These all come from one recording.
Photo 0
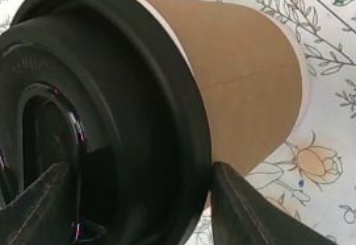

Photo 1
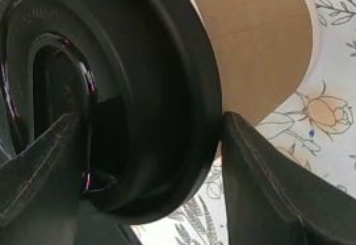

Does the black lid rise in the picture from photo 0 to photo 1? yes
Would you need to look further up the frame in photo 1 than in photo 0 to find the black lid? yes
